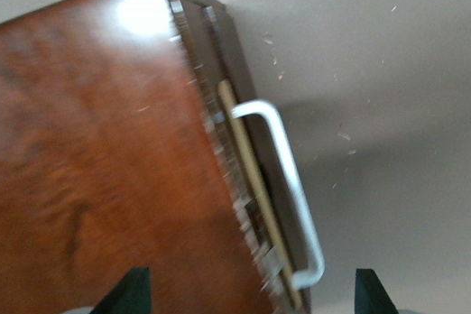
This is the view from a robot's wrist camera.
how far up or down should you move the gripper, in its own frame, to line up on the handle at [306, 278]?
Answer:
down: 2.2 in
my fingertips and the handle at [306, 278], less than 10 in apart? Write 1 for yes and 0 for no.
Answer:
1
